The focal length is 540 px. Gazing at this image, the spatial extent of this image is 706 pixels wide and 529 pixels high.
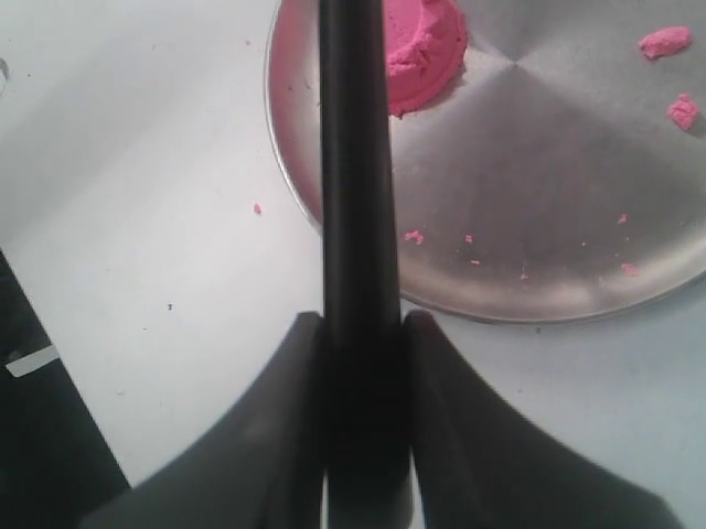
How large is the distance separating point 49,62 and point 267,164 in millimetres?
193

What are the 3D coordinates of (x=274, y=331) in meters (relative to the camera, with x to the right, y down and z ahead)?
(-0.043, 0.051, 0.301)

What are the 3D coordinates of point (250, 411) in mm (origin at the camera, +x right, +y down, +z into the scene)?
(-15, 26, 82)

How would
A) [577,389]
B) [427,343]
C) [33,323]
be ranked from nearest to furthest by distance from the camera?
1. [427,343]
2. [577,389]
3. [33,323]

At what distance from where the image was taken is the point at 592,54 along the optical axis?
0.272 m

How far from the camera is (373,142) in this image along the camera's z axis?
4.57 inches

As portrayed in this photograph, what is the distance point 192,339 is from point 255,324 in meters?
0.041

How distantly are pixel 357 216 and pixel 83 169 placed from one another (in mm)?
309

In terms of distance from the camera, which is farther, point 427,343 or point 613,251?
point 613,251

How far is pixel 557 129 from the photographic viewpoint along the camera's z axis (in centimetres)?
27.1

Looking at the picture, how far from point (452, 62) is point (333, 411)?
0.222 m

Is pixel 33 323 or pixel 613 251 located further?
pixel 33 323

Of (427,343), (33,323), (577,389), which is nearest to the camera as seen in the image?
(427,343)

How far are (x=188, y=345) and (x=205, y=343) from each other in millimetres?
12

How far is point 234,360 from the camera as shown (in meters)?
0.306

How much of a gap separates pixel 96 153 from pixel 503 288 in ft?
0.895

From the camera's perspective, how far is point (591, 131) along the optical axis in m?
0.266

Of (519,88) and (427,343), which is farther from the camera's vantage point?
(519,88)

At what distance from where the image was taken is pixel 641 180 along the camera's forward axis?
0.841 ft

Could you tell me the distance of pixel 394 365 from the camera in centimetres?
11.1

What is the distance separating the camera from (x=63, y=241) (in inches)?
14.03

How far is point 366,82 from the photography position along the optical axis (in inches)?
4.63

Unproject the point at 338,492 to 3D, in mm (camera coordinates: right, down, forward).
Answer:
(-3, 50, 109)
